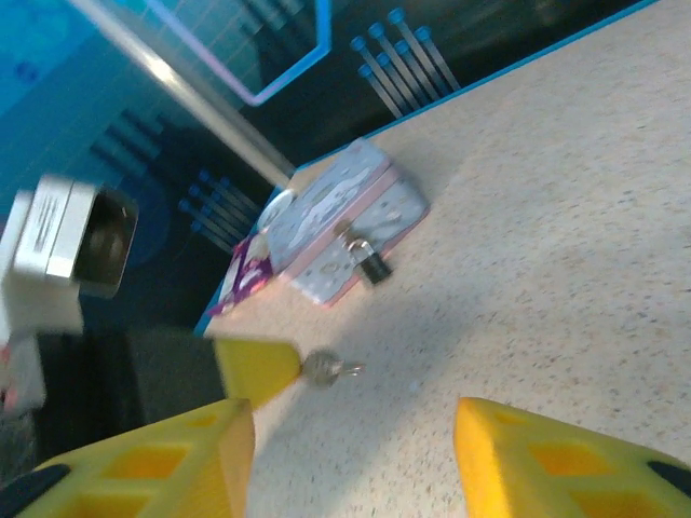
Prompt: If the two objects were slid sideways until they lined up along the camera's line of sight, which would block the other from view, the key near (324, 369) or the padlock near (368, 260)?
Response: The key.

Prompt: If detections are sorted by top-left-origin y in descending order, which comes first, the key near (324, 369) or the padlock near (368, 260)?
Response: The key.

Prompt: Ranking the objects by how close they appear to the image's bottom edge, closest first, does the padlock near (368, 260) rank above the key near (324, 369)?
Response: No.

